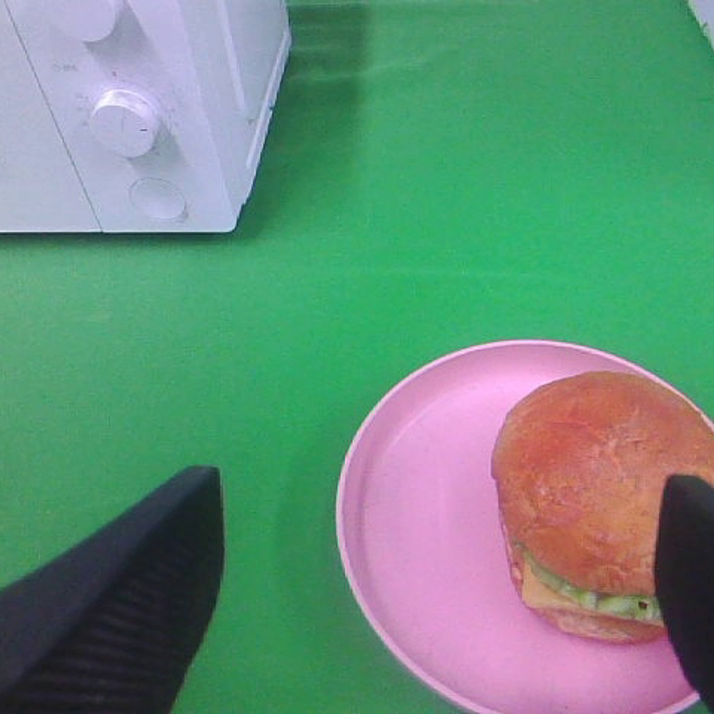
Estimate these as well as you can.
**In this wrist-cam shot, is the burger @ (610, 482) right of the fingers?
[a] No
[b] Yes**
[b] Yes

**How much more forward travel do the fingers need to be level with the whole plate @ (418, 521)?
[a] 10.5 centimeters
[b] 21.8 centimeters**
[b] 21.8 centimeters

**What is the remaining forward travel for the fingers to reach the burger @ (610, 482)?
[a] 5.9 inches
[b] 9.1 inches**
[a] 5.9 inches

